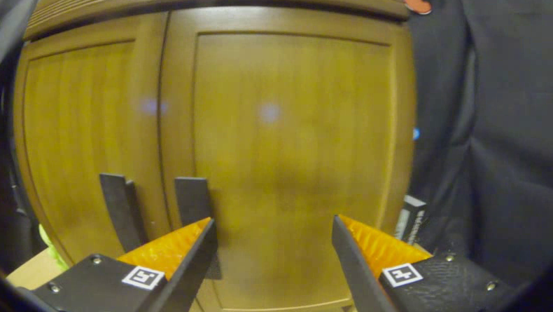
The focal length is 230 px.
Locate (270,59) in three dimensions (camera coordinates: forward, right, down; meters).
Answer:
(0.192, -0.006, -0.102)

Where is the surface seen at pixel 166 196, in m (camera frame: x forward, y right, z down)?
(0.212, -0.114, 0.052)

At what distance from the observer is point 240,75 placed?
193mm

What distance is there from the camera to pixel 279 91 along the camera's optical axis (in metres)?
0.201

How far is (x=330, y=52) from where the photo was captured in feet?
0.643

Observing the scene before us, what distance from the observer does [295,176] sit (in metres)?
0.223

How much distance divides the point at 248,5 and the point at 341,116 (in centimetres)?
16.1

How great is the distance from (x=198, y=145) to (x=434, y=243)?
1099mm

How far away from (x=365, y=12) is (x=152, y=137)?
0.277m

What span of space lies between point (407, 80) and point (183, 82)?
0.243 m

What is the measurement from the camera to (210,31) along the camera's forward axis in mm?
177

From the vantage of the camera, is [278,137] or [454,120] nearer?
[278,137]

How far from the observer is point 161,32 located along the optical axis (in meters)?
0.169

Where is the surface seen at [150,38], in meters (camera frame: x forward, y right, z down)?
(0.169, -0.128, -0.129)

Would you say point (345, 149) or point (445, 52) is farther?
point (445, 52)

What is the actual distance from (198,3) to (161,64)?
0.081 meters

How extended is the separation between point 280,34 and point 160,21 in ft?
0.417

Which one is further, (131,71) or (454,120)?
(454,120)

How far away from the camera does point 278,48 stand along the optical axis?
189mm

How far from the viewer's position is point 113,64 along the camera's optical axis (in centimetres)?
17.1

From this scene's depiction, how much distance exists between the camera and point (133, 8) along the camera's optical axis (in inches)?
5.87
